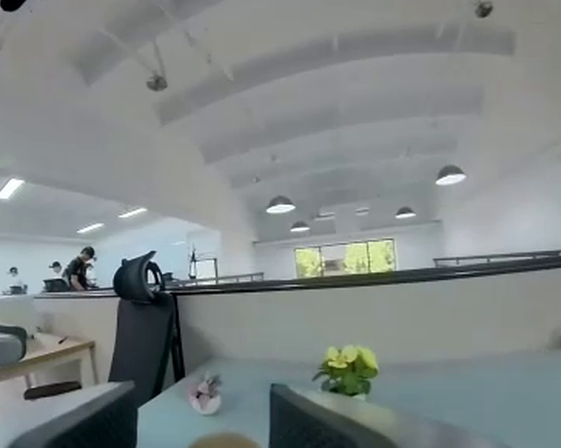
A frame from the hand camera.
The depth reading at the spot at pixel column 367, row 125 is 427 cm.
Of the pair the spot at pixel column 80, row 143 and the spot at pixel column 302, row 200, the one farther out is the spot at pixel column 302, row 200.
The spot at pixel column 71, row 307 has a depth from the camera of 88 cm.
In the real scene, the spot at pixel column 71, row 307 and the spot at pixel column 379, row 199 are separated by 628 cm, point to point.
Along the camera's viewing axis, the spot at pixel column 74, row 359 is 68 cm out.
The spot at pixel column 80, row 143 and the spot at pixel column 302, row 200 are 494 cm apart.
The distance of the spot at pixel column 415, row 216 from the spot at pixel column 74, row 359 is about 662 cm.
